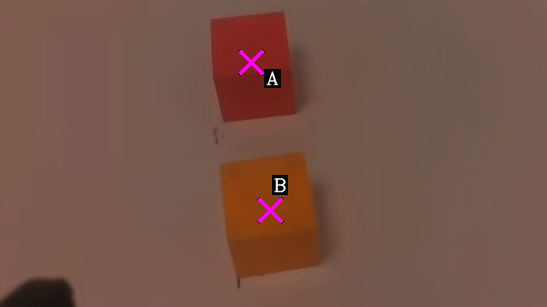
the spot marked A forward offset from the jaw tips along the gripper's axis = 11.1 inches.
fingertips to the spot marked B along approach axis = 8.0 inches.
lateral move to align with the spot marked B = Left: 1.0 inches.
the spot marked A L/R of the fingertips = Left.
